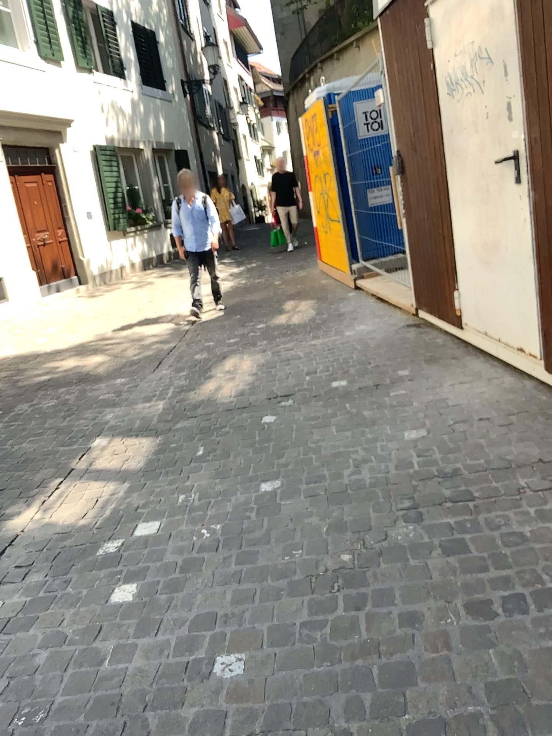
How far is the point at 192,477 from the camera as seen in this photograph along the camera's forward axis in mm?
3125

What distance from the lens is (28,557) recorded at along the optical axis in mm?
2648

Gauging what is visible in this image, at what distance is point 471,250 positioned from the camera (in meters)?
3.77

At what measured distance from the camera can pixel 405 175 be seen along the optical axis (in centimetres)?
449

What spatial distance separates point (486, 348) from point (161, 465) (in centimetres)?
214

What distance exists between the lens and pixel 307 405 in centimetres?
380

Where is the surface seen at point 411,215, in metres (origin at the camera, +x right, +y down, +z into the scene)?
(1.00, -1.12, 4.58)

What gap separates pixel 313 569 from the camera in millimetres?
2201

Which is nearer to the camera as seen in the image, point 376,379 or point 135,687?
point 135,687

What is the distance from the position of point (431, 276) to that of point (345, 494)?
2.42 meters

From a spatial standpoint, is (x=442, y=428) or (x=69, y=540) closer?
(x=69, y=540)

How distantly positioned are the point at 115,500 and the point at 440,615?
1.74m

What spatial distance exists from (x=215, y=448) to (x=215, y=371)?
60.8 inches

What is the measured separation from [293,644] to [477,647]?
1.75ft

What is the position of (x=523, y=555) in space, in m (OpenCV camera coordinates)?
(0.82, 0.63, 2.06)

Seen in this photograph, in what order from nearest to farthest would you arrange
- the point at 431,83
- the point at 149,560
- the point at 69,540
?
the point at 149,560
the point at 69,540
the point at 431,83

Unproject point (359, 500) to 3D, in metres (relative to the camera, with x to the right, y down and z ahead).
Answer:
(0.35, 0.57, 2.59)

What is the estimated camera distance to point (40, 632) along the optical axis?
2.15 metres

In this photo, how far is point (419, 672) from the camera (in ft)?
5.50

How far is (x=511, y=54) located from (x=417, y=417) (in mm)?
1810

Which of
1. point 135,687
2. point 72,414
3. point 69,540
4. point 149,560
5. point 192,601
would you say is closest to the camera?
point 135,687

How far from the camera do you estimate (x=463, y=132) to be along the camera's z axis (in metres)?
3.52

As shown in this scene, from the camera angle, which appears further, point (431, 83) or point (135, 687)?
point (431, 83)
